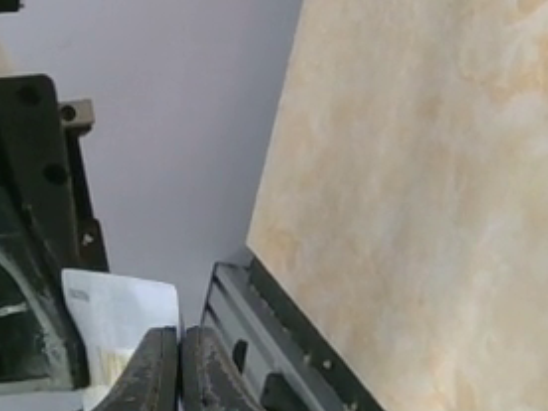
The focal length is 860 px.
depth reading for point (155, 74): 77 centimeters
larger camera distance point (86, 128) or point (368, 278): point (368, 278)
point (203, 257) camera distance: 84 centimeters
